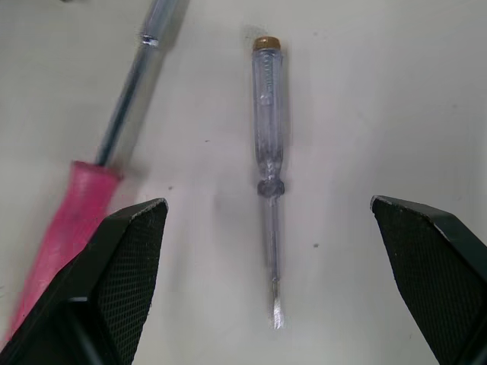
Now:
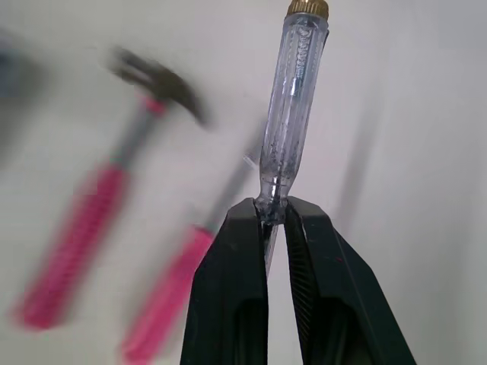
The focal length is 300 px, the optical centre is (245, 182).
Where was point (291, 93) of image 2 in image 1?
moved
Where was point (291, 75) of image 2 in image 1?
moved
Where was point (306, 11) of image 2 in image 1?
moved
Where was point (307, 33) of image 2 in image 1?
moved
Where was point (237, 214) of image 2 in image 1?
on the gripper
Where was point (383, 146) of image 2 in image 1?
out of view
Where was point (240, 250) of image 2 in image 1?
on the gripper
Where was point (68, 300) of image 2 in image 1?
out of view
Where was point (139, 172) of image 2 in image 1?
out of view
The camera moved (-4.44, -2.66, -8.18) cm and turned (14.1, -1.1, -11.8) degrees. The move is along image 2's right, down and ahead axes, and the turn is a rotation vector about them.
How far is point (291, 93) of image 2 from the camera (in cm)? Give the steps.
Match in image 1: it moved, so can't triangulate
Depth by eye ≈ 9.2 cm
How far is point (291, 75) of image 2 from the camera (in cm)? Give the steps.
Match in image 1: it moved, so can't triangulate
Depth by eye ≈ 9.1 cm
